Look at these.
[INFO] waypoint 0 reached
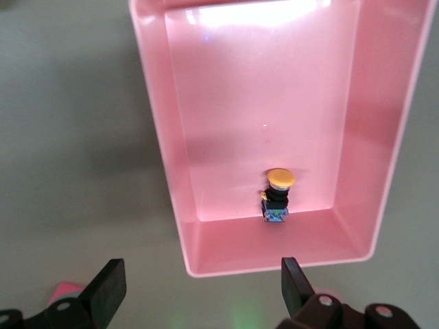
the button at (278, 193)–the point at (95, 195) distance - 27.6 cm
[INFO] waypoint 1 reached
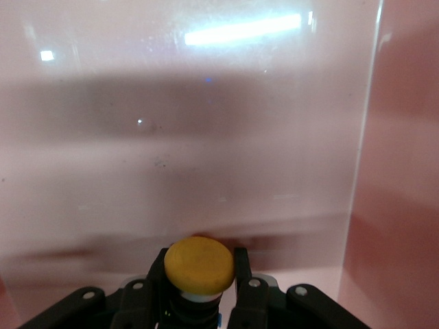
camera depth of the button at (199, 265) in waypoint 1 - 13.6 cm
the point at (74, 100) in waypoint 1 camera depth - 13.3 cm
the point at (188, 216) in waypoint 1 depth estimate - 15.5 cm
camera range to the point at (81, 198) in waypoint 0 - 40.3 cm
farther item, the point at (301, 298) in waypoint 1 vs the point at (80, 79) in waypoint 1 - the point at (80, 79) in waypoint 1
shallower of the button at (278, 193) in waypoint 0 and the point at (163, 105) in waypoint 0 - the point at (163, 105) in waypoint 0
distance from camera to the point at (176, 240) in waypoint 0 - 45.0 cm
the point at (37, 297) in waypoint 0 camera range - 50.2 cm
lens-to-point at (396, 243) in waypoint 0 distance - 47.5 cm
